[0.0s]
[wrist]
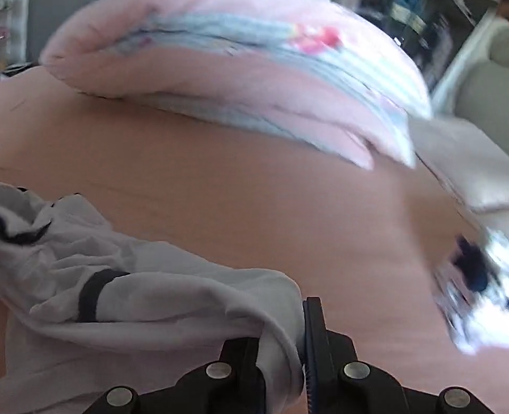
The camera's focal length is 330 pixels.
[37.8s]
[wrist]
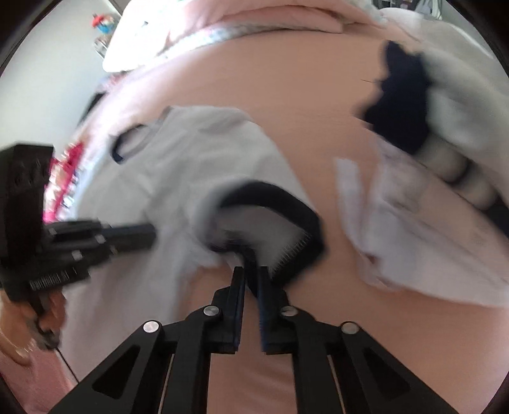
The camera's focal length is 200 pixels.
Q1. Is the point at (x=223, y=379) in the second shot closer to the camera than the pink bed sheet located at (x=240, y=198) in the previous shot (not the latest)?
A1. yes

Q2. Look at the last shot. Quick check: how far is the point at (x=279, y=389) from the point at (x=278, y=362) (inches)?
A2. 1.2

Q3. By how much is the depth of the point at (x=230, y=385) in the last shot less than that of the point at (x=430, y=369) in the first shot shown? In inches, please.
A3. 6.2

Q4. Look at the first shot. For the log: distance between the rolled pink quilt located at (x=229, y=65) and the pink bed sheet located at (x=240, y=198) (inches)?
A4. 12.3

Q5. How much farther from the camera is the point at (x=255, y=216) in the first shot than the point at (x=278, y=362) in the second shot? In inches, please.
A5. 13.7

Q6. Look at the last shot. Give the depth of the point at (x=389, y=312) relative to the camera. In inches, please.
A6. 4.3

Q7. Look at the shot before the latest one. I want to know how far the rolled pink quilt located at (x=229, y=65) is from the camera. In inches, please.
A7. 25.3

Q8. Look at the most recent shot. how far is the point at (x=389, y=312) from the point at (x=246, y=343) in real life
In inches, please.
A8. 4.9

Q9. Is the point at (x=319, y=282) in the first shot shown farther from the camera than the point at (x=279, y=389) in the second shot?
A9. yes

